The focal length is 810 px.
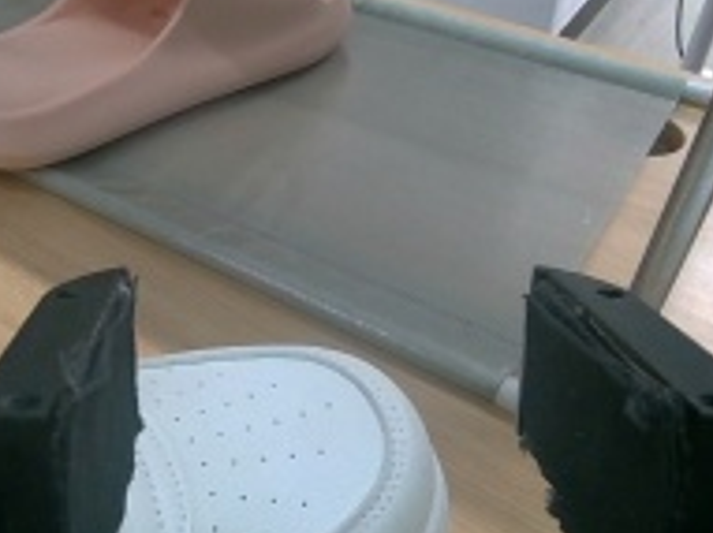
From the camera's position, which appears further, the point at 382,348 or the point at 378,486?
the point at 382,348

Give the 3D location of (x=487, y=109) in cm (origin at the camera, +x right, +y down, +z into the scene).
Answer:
(6.6, -8.1, 43.2)

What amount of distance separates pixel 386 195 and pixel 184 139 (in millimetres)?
102

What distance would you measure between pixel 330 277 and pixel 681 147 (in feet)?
0.676

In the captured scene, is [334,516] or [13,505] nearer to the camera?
[13,505]

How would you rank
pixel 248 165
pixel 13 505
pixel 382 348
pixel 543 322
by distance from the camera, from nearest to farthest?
pixel 13 505 → pixel 543 322 → pixel 382 348 → pixel 248 165

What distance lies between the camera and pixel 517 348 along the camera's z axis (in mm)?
302

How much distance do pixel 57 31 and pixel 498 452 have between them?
29.3 cm

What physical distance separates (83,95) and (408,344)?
179 millimetres

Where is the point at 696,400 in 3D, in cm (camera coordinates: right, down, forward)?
(2.9, 1.2, 7.4)

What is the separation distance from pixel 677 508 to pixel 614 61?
0.430 metres

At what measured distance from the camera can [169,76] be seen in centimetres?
37.1

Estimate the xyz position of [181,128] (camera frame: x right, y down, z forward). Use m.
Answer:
(-0.087, -0.068, 0.396)

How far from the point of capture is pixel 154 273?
1.041 feet

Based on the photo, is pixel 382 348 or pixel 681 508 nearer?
pixel 681 508

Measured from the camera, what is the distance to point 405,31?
0.495 m

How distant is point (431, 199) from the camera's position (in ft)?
1.208

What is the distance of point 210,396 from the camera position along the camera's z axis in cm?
20.0

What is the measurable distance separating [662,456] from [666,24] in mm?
2215

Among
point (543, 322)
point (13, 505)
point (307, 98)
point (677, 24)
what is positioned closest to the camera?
point (13, 505)

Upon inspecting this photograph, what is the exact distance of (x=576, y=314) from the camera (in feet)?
0.308

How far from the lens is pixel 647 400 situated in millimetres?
78

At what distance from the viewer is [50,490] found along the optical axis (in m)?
0.069
